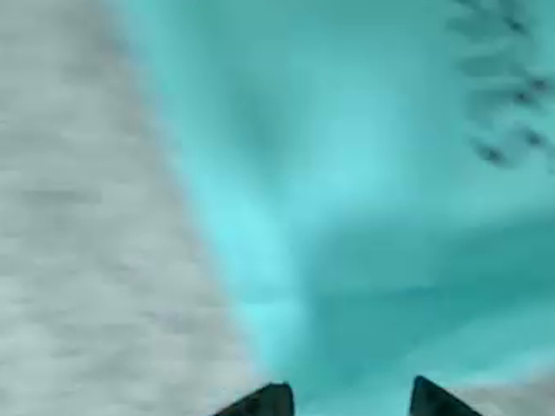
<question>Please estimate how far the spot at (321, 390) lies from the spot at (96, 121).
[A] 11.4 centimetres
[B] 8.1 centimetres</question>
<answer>B</answer>
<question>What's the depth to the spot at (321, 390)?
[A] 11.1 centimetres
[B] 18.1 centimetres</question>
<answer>B</answer>
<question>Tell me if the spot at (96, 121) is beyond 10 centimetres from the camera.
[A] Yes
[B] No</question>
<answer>A</answer>
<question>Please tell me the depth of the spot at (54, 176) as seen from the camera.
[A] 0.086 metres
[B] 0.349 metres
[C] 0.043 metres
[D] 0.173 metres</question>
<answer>D</answer>
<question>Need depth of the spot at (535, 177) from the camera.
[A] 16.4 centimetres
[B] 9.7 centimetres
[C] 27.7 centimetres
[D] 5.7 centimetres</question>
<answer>A</answer>
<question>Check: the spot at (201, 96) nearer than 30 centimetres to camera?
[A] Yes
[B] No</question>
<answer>A</answer>
